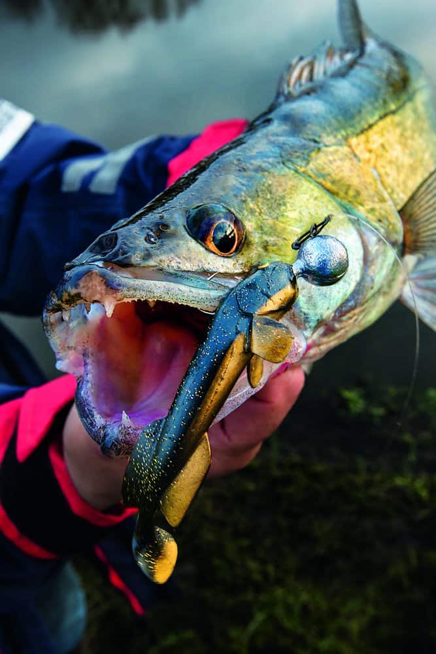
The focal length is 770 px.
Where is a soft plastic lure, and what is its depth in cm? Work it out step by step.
Position in the image: (208, 391)
Edges: (135, 556), (326, 221)
Apparent size = √((326 − 135)² + (556 − 221)²) = 386 px
Real size ≈ 12.0 cm
Distance = focal length × real size / apparent size = 770 × 12.0 / 386 = 23.9 cm
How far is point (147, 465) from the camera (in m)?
0.236
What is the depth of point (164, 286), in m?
0.263
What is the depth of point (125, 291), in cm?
25.8
